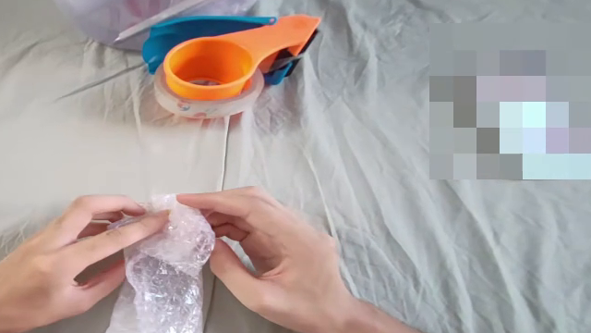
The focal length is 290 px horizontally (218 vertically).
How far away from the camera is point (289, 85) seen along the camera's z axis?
1.283 ft

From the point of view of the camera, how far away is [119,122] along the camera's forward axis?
0.28m

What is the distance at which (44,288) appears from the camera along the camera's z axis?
0.11 metres

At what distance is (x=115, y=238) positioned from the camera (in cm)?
14.7

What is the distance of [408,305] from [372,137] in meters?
0.21

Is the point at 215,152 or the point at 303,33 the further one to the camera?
the point at 303,33

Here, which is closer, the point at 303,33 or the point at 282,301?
the point at 282,301

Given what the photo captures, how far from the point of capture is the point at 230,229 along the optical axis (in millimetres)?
222

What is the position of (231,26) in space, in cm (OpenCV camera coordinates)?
(-6.0, -17.0, 33.0)

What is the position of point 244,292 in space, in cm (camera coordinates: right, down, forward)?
(-2.0, 9.8, 17.8)

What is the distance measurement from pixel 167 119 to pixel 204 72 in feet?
0.24

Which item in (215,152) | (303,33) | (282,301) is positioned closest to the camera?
(282,301)

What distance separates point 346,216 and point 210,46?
0.784 ft

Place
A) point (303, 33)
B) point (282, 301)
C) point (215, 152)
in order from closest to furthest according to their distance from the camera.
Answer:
point (282, 301) → point (215, 152) → point (303, 33)

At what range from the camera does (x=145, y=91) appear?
0.32m

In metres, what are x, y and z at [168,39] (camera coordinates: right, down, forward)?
(-0.116, -0.169, 0.317)

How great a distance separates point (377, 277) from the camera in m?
0.30

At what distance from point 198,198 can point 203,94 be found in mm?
152

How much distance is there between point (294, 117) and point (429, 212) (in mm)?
168

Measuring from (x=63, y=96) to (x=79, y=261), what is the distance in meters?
0.26

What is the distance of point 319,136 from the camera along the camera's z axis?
365mm

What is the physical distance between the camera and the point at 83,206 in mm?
144
